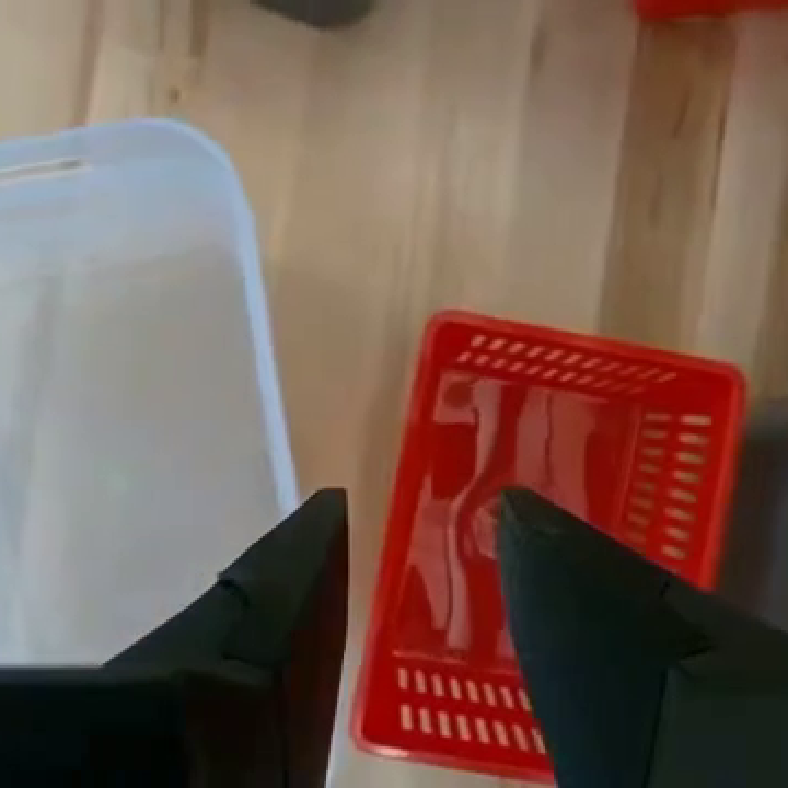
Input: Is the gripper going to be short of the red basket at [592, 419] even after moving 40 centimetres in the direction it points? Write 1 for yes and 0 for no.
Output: 0
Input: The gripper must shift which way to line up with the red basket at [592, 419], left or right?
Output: My answer: right.
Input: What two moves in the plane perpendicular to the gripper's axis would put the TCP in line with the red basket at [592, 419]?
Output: It's 8.3 centimetres right and 5.3 centimetres down in the gripper's frame.
